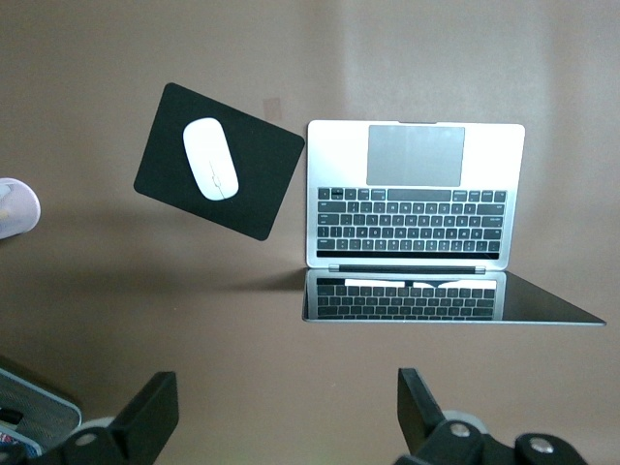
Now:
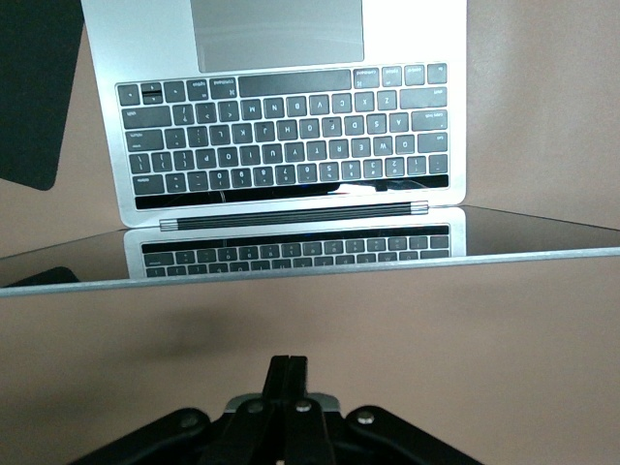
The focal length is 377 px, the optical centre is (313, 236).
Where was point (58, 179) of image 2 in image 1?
[270, 235]
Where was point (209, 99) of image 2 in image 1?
[369, 200]
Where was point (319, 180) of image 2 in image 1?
[424, 250]
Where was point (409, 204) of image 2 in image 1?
[474, 267]
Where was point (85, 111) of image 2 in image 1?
[295, 199]
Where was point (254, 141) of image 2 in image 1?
[391, 225]
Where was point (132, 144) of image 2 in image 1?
[320, 221]
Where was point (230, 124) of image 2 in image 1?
[379, 214]
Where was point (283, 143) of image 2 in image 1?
[407, 228]
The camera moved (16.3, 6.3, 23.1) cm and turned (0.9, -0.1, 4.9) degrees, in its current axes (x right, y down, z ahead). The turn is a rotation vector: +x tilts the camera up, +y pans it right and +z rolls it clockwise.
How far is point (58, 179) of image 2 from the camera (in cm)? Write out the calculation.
Same point in image 1: (270, 235)
Lens distortion: small
Corrected for the turn = (270, 235) rotated by (-0.9, 0.1, -4.9) degrees = (271, 245)
Parallax in x = 271 - 58 = 213 px
Pixels from centre = 271 - 313 = -42 px
Depth = (focal length * move right - pixels from centre * move ahead) / parallax = (377 * 16.3 - (-42) * 23.1) / 213 = (6145.1 - (-970.2)) / 213 = 7115.3 / 213 = 33.4 cm
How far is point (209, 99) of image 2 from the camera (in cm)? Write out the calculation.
Same point in image 1: (369, 200)
Lens distortion: small
Corrected for the turn = (369, 200) rotated by (-0.9, 0.1, -4.9) degrees = (367, 201)
Parallax in x = 367 - 209 = 158 px
Pixels from centre = 367 - 313 = 54 px
Depth = (focal length * move right - pixels from centre * move ahead) / parallax = (377 * 16.3 - 54 * 23.1) / 158 = (6145.1 - 1247.4) / 158 = 4897.7 / 158 = 31.0 cm
